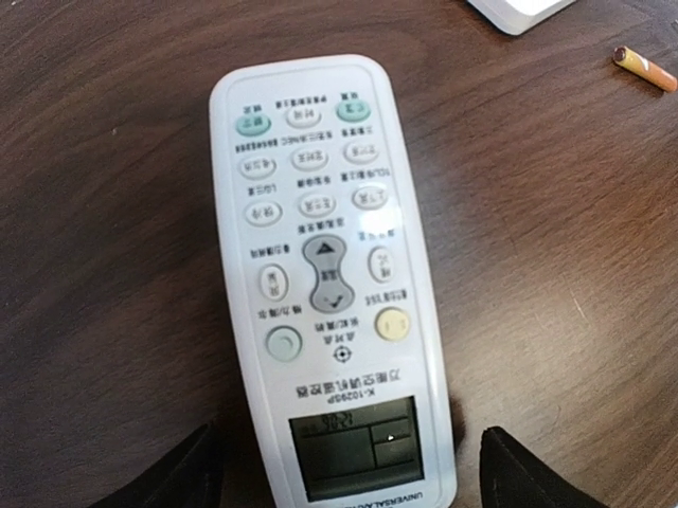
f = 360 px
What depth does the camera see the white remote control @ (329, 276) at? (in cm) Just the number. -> 8.0
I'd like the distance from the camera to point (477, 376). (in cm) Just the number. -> 10.5
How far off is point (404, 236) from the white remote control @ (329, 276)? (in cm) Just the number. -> 2.0
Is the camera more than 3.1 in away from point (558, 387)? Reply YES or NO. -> YES
